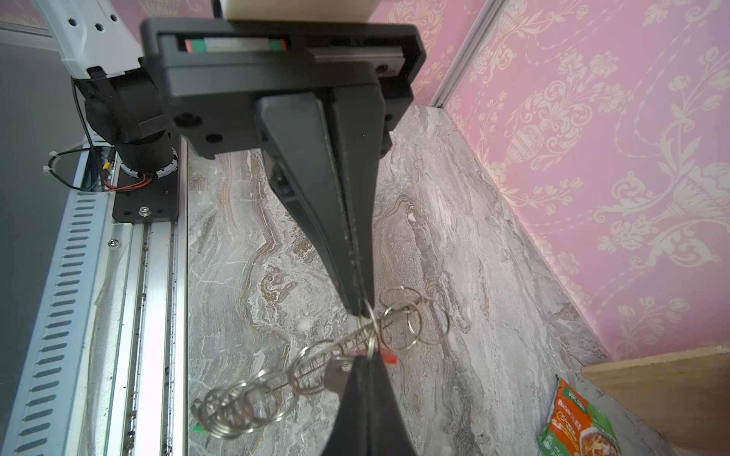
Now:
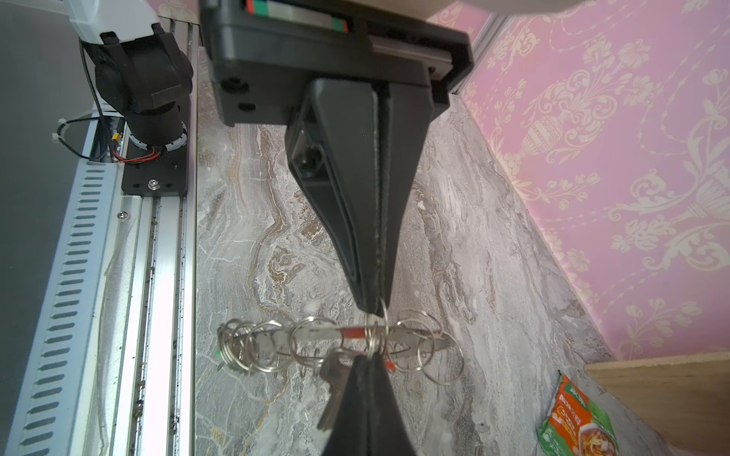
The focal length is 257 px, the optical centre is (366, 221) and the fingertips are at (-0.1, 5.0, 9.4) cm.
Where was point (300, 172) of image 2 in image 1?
[278, 189]
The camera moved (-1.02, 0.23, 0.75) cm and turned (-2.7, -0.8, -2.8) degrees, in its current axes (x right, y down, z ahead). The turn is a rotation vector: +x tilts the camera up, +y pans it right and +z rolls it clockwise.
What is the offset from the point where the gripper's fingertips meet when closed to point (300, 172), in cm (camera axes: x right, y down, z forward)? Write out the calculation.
Match in image 1: (278, 189)
Lens distortion: small
With the camera's turn undone = (278, 189) rotated by (2.7, 0.8, 2.8) degrees = (283, 173)
Shift in x = 283 − 300 = -17 px
Pixels from centre = 283 − 366 = -83 px
Depth = (focal length × move right − pixels from centre × move ahead) / shift = (257 × (-1.02) − (-83) × 0.75) / (-17) = (-262.14 − (-62.25)) / (-17) = -199.89 / (-17) = 11.8 cm
Right of the camera ≈ -3.0 cm
Down from the camera ≈ -2.1 cm
Offset = (right, down, depth) − fingertips = (-3.0, -2.1, 11.8) − (-0.1, 5.0, 9.4) = (-2.9, -7.1, 2.4) cm
Between the fingers? no
